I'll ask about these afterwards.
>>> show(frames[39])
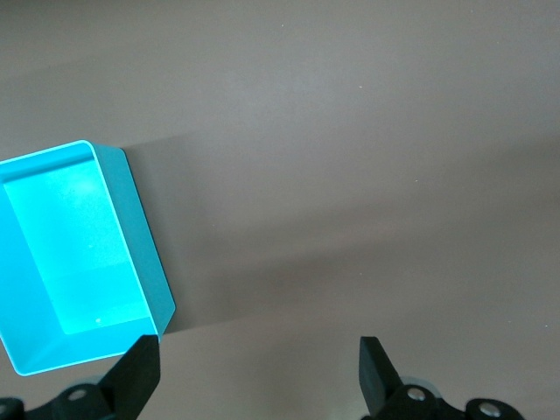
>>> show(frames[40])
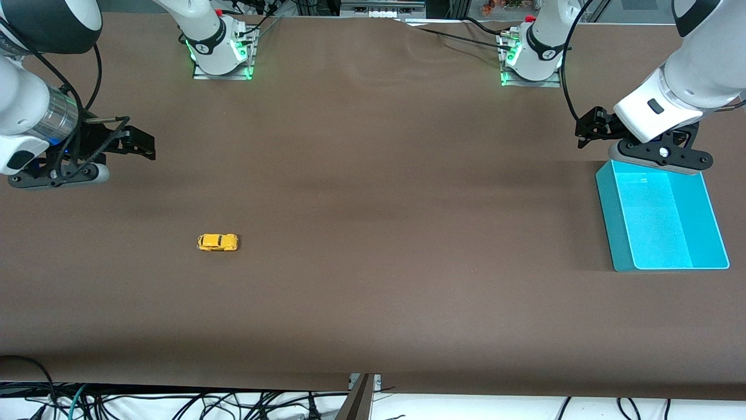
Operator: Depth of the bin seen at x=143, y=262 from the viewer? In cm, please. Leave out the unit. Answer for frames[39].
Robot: 52.6
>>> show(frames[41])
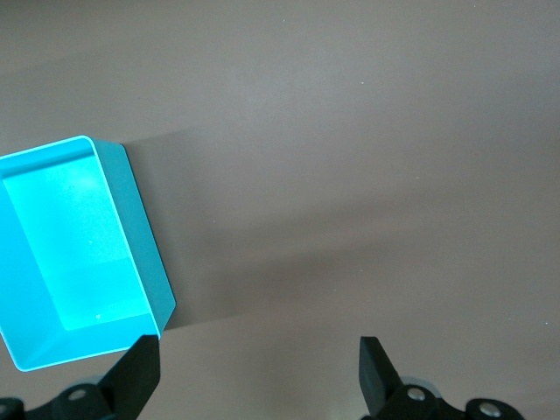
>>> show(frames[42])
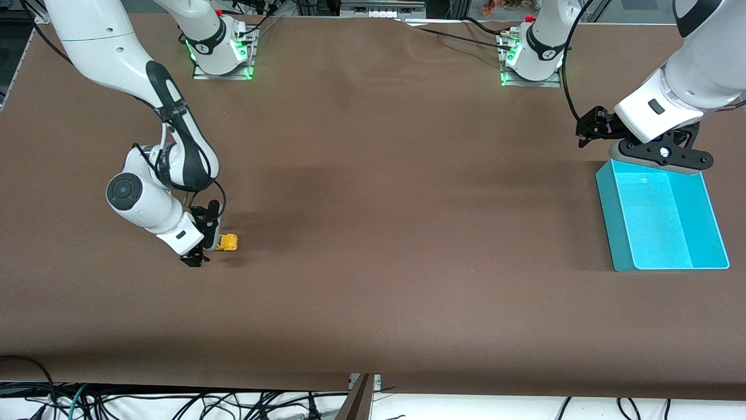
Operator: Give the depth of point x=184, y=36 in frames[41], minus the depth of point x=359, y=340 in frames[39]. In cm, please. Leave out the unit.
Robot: -9.5
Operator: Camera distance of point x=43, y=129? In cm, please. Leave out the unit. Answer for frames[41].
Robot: 55.2
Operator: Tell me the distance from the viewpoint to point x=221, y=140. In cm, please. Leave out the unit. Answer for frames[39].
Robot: 54.8
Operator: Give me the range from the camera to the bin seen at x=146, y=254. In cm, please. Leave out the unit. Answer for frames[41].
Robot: 53.5
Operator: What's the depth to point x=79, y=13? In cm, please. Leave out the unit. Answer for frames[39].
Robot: 51.7
